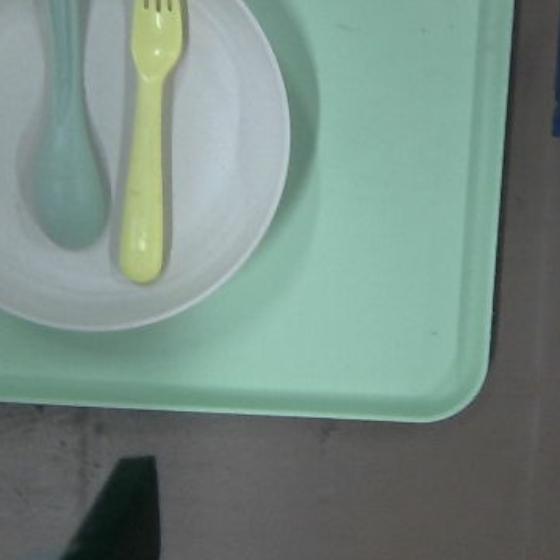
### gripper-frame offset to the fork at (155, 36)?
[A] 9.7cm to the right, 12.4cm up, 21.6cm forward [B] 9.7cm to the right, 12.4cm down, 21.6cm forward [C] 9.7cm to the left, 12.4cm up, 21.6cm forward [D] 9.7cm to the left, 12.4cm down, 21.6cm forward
C

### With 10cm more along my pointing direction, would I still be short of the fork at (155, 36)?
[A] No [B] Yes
B

